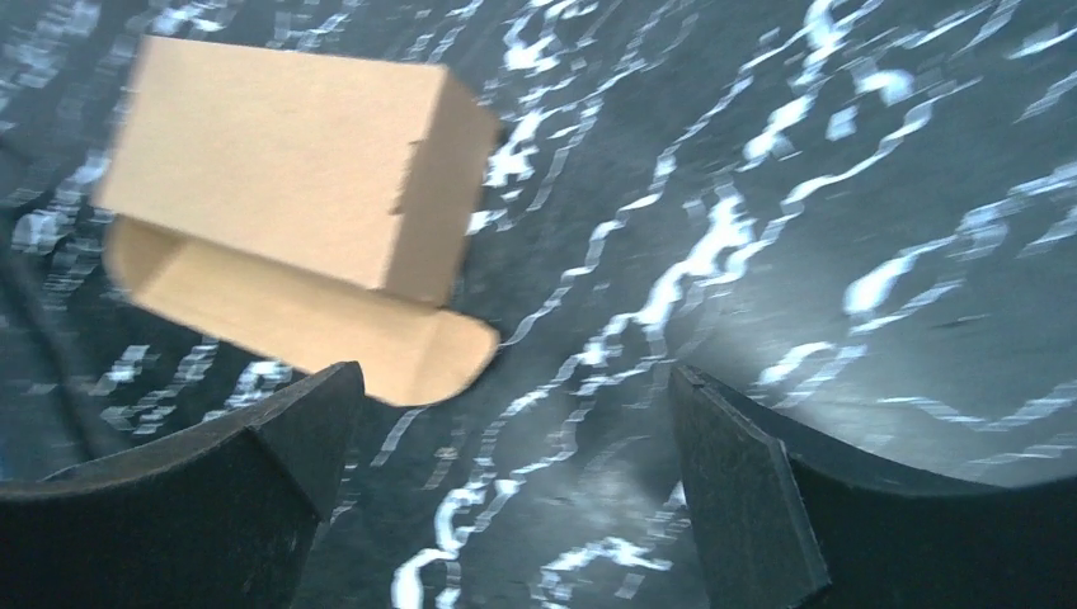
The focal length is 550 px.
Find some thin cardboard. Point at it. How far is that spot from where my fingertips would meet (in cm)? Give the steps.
Where the fingertips would meet: at (510, 375), depth ≈ 14.9 cm
Thin cardboard: at (290, 187), depth ≈ 23.2 cm
Ahead = object depth − fingertip depth = 23.2 − 14.9 = 8.3 cm
Right of the fingertips ≈ -9.7 cm
Down from the fingertips ≈ -7.0 cm
Total distance = √(ahead² + right² + down²) = √(8.3² + (-9.7)² + (-7.0)²) = 14.6 cm
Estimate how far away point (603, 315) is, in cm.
23.4
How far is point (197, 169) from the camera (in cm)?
25.2
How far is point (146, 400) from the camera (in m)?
0.320
